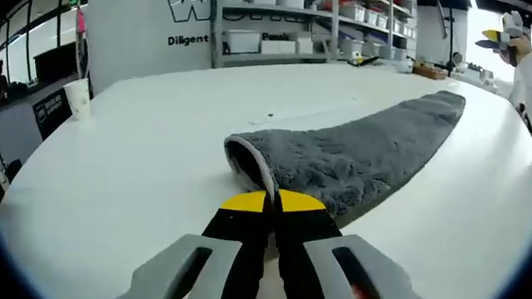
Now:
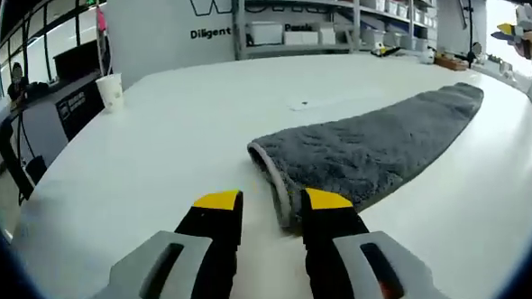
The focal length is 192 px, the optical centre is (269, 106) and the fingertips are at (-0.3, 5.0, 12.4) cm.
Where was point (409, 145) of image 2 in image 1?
[394, 154]
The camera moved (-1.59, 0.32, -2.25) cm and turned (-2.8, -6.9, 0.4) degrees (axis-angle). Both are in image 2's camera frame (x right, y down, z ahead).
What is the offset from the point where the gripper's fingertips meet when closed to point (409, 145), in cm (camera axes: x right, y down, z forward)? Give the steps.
Same point in image 1: (394, 154)
Lens distortion: too large to triangulate
Estimated depth: about 17.4 cm
Right of the camera: about 16.2 cm
Down from the camera: about 4.6 cm
From the fingertips = (right, down, depth) - fingertips = (16.2, 4.6, 17.4) - (-0.3, 5.0, 12.4) = (16.5, -0.4, 5.0) cm
Between the fingers? no
